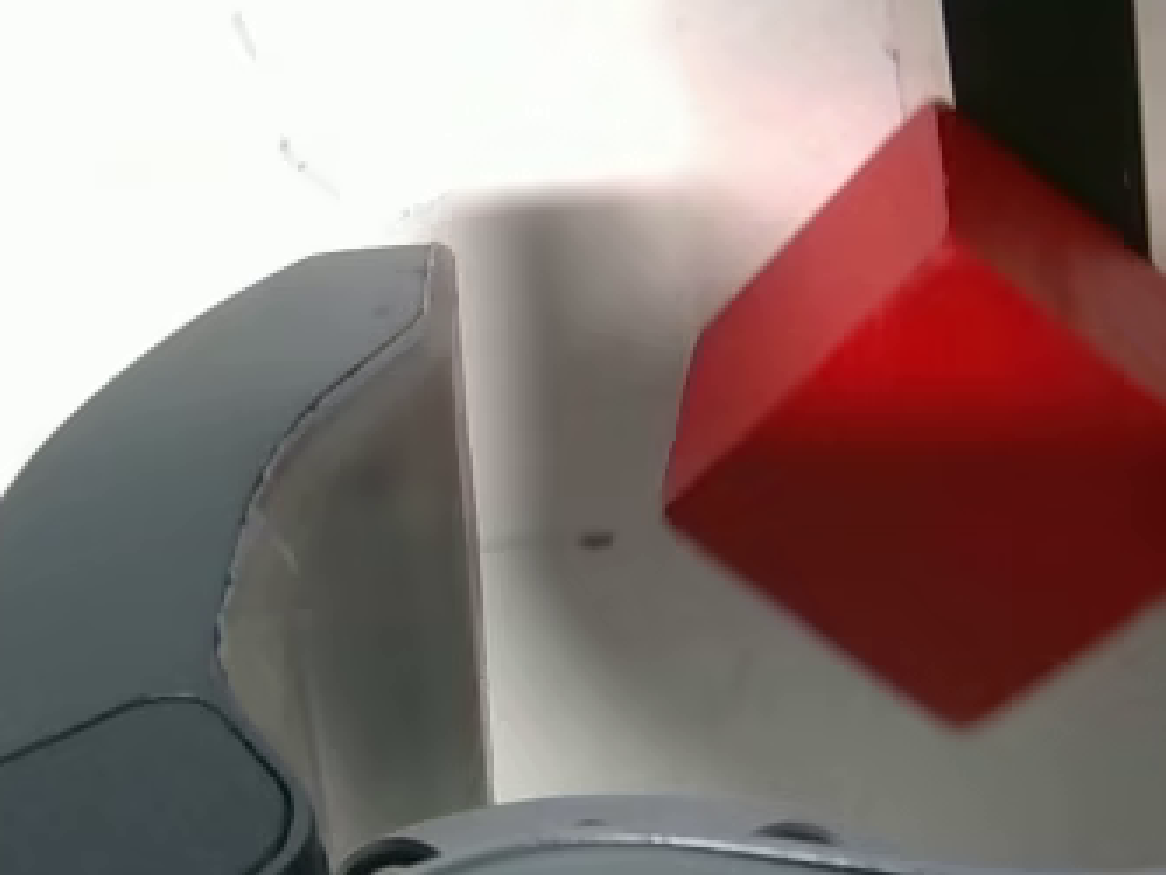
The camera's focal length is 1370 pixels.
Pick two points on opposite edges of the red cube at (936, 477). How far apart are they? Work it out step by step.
Physical size ≈ 5.2 cm
Opposite edges: (798, 622), (1142, 263)
Apparent size = √((1142 - 798)² + (622 - 263)²) = 497 px
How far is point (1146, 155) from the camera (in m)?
0.14
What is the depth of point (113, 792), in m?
0.07
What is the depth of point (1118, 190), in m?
0.15
